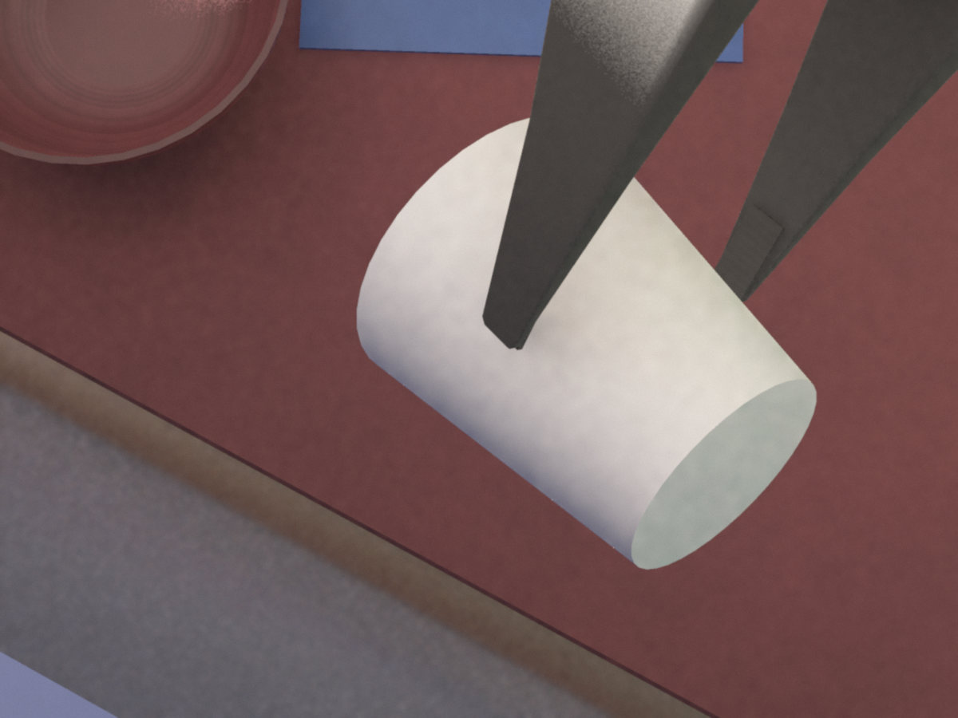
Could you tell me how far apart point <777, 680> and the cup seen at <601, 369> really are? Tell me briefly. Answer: ~31.8cm
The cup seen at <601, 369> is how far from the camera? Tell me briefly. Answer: Depth: 33.2cm.
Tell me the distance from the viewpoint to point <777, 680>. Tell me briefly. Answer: It's roughly 60.1cm from the lens.
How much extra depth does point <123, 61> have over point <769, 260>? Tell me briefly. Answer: My estimate is 24.7cm.
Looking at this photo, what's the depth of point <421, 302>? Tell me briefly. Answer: Roughly 35.5cm.
